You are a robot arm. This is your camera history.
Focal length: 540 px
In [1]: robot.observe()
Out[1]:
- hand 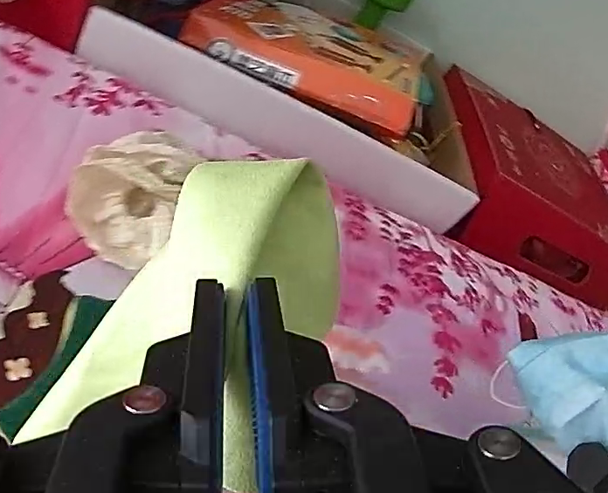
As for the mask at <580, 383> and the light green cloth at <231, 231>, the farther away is the mask.
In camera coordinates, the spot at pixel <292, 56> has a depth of 47.1 centimetres.
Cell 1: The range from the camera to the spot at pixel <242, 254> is 13.1 centimetres.
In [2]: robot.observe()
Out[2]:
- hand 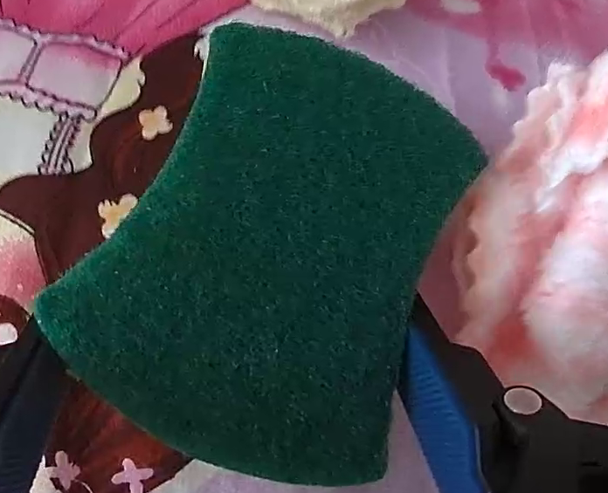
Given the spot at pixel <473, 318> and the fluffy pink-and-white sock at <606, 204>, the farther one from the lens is the spot at pixel <473, 318>.
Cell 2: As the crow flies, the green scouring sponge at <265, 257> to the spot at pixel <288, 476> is 4.3 centimetres.
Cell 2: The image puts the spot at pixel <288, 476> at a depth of 9.7 centimetres.
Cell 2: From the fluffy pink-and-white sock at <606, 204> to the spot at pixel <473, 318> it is 4.4 centimetres.
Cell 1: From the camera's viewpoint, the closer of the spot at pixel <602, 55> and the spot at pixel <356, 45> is the spot at pixel <356, 45>.
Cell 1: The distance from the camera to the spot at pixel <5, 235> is 27.0 centimetres.
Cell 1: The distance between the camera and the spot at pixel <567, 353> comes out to 19.5 centimetres.
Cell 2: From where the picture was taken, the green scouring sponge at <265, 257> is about 10.6 centimetres away.
